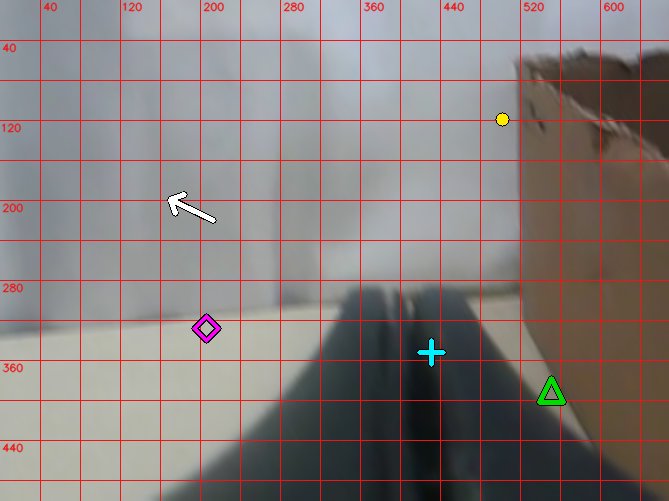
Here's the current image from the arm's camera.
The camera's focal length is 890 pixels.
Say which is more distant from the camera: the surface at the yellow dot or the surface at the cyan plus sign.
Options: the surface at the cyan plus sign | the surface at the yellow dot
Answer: the surface at the yellow dot
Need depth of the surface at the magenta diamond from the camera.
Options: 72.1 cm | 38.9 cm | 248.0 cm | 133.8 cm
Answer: 72.1 cm
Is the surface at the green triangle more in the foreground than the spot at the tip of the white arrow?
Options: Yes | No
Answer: Yes
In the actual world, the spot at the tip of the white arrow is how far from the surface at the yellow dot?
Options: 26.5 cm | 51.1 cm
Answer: 26.5 cm
